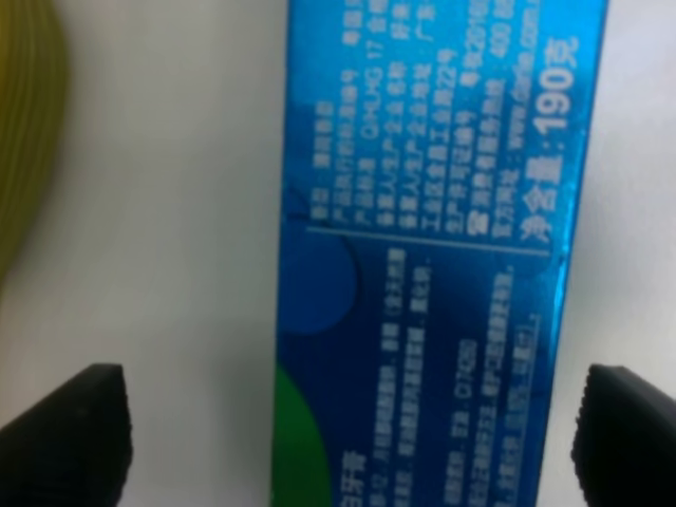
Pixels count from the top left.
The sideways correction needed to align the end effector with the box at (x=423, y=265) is 0.7 centimetres right.
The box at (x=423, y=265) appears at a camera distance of 8.8 centimetres.
